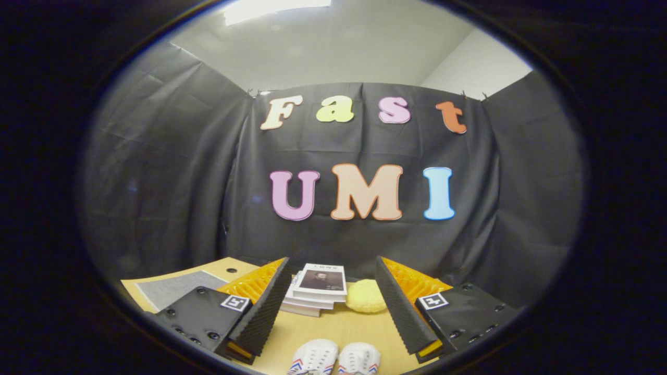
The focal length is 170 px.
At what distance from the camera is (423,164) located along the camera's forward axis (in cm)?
84.1

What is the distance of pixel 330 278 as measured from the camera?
547 millimetres

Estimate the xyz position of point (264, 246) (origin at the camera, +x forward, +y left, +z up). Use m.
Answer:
(0.965, 0.463, -0.376)

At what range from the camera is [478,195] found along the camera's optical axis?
0.706 meters

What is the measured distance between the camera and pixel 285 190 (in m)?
0.986

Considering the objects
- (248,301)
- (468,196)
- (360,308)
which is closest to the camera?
(248,301)

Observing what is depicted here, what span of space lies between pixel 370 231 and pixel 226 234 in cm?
94.4

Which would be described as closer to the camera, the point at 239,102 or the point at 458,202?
the point at 458,202

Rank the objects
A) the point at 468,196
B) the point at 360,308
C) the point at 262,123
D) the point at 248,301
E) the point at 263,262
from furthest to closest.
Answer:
1. the point at 262,123
2. the point at 263,262
3. the point at 468,196
4. the point at 360,308
5. the point at 248,301

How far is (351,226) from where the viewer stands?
884 millimetres

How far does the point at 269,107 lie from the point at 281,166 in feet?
2.084

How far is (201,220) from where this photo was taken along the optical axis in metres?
0.807

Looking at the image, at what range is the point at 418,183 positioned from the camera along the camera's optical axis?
83.6cm

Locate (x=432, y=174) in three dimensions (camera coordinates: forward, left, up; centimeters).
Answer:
(81.8, -51.1, 12.0)

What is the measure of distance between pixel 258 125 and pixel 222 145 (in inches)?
12.90

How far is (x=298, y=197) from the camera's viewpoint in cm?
96.8

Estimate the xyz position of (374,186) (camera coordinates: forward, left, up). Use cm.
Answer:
(87.6, -19.0, 4.5)

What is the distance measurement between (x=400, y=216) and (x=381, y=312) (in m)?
0.546

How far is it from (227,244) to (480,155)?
1744 mm

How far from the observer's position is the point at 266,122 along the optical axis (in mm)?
1093

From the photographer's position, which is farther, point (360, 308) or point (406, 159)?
point (406, 159)

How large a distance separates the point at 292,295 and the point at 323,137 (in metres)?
0.938

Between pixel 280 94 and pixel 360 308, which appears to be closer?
pixel 360 308
